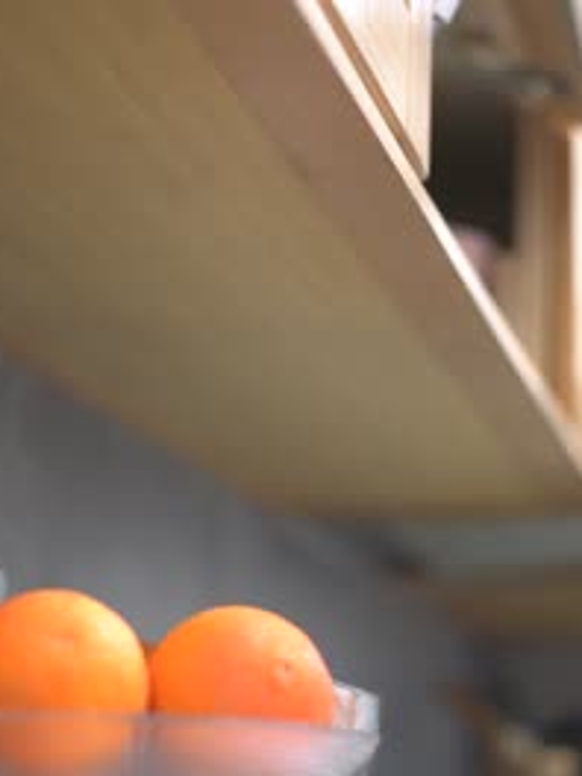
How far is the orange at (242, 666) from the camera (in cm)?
70.5
